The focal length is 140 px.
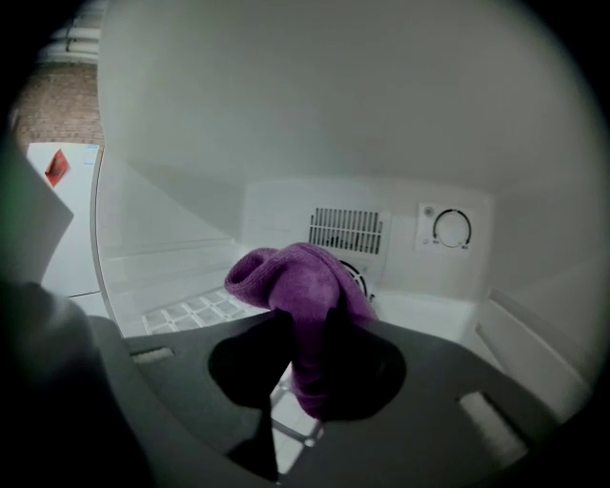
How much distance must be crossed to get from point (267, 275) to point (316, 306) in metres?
0.038

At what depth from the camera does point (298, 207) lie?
183mm

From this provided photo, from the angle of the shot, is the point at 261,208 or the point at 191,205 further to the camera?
the point at 261,208

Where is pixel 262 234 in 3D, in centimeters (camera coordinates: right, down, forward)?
(-6.9, -0.9, 21.1)

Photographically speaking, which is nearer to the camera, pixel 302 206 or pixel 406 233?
pixel 406 233

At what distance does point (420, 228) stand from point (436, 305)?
0.087 meters

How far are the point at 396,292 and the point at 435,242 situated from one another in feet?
0.217

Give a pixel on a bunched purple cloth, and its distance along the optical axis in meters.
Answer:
(297, 286), 0.088 meters

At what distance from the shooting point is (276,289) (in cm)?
9.2

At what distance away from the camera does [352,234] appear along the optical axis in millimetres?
157

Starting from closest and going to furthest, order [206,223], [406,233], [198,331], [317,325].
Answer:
[198,331]
[317,325]
[406,233]
[206,223]

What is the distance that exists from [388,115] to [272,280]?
13.3 centimetres

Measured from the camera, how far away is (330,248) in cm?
16.9

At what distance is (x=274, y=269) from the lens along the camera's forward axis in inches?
3.61

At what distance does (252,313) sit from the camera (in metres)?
0.162

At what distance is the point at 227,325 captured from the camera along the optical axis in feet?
0.199

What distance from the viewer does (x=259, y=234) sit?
0.699 feet

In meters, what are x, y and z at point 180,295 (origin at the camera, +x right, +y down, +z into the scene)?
(-0.176, 0.076, 0.152)
